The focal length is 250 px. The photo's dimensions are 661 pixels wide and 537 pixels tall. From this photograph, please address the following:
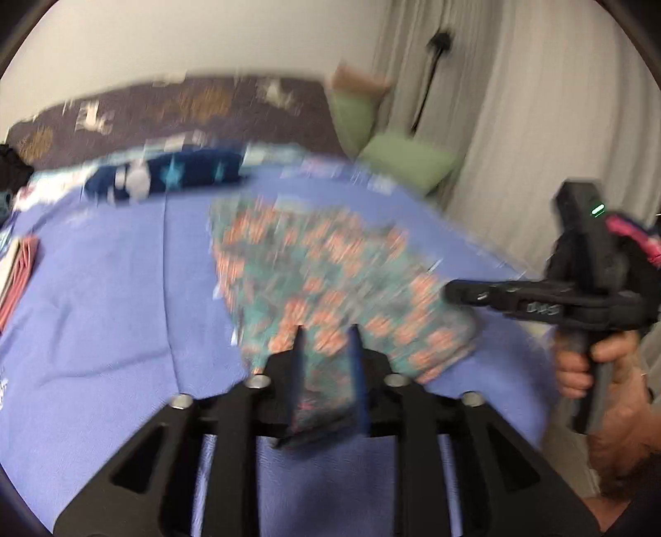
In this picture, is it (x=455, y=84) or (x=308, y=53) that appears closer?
(x=455, y=84)

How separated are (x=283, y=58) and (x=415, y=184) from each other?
3.440 ft

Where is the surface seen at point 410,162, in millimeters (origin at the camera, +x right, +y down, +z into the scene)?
(417, -535, 1156)

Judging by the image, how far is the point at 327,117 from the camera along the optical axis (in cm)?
120.7

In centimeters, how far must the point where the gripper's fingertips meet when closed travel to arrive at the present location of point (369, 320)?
7.1

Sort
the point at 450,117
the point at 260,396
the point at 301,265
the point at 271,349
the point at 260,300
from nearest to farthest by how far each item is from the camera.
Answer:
the point at 260,396
the point at 271,349
the point at 260,300
the point at 301,265
the point at 450,117

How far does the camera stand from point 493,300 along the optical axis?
0.167m

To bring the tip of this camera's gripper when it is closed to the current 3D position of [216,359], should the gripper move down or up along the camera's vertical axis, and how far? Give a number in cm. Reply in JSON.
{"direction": "down", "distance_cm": 3.0}

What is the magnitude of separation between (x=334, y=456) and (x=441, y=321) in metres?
0.144

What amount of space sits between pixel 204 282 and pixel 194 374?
100mm

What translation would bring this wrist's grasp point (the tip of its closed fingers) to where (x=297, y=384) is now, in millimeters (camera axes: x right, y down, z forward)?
(-10, 3, -53)

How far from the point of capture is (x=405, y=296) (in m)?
0.228

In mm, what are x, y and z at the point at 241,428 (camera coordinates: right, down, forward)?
(-21, 39, 51)

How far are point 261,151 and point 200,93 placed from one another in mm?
494

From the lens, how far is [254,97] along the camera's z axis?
1.020 m

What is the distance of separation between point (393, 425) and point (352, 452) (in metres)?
0.095

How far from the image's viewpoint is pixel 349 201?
0.463 m

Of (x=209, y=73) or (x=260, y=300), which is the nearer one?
(x=260, y=300)

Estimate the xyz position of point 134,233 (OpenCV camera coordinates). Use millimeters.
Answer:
(-253, -46, 261)

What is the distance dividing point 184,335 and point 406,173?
1.213 m

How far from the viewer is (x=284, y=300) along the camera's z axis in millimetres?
195

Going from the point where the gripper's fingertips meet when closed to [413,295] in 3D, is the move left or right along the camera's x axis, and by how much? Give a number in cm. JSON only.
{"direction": "right", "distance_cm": 8.2}

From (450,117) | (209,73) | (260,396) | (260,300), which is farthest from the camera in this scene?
(450,117)

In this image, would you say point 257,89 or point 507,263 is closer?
point 507,263

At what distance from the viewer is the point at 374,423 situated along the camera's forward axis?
63 mm

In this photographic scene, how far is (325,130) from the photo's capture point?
3.905 feet

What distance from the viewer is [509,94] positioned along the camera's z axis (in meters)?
0.798
